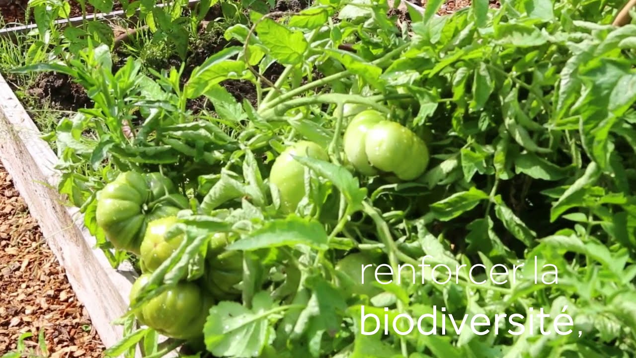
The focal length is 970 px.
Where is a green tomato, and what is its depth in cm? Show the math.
Location: (135, 207)
Opposite edges: (102, 228), (172, 182)
Size in pixels = sqrt((172 - 102)^2 + (228 - 182)^2) = 84 px
Real size ≈ 9.4 cm
Distance from the camera = focal length * real size / size in pixels = 970 * 9.4 / 84 = 108.5 cm
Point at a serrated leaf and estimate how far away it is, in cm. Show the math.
Location: (338, 180)
Opposite edges: (294, 155), (362, 200)
Size in pixels = sqrt((362 - 294)^2 + (200 - 155)^2) = 82 px
Real size ≈ 7.4 cm
Distance from the camera = focal length * real size / size in pixels = 970 * 7.4 / 82 = 87.5 cm
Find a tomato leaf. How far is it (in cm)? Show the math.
Location: (283, 235)
Opposite edges: (226, 248), (324, 231)
Size in pixels = sqrt((324 - 226)^2 + (248 - 231)^2) = 99 px
Real size ≈ 8.5 cm
Distance from the camera = focal length * real size / size in pixels = 970 * 8.5 / 99 = 83.3 cm
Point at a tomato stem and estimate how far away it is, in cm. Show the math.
Location: (324, 81)
Opposite edges: (258, 111), (408, 45)
Size in pixels = sqrt((408 - 258)^2 + (111 - 45)^2) = 164 px
Real size ≈ 18.7 cm
Distance from the camera = focal length * real size / size in pixels = 970 * 18.7 / 164 = 110.6 cm
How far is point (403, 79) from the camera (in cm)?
100.5
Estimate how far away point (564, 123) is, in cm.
92.3
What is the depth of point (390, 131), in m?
0.994
